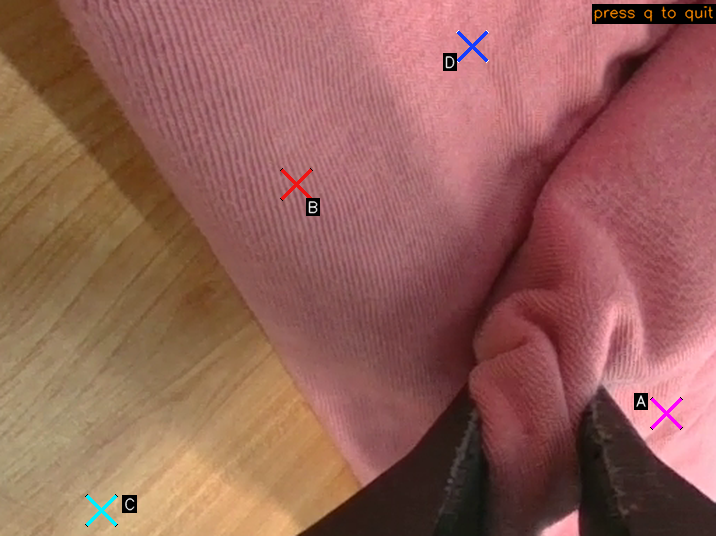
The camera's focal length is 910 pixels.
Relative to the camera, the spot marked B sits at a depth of 11.8 cm.
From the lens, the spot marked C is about 14.6 cm away.
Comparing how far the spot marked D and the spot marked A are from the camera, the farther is the spot marked A.
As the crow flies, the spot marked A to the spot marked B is 10.1 cm.
